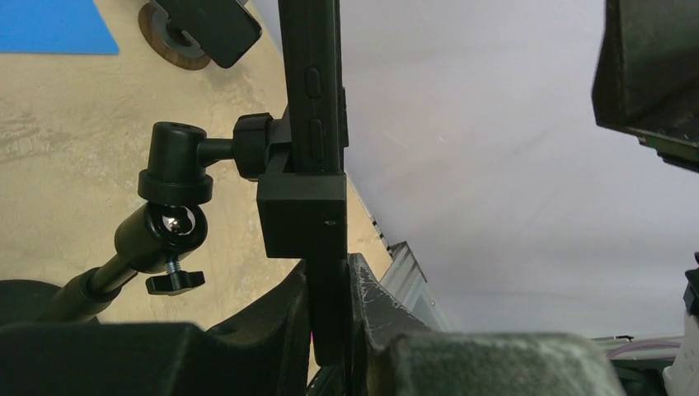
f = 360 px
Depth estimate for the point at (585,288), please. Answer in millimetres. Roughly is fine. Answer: 600
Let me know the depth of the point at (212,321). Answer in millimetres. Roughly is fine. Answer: 372
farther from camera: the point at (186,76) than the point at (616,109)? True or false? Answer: true
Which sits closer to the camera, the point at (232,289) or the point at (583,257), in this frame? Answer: point at (232,289)
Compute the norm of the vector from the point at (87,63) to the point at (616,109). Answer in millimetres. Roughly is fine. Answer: 458
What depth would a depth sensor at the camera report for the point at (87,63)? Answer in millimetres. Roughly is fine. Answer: 361
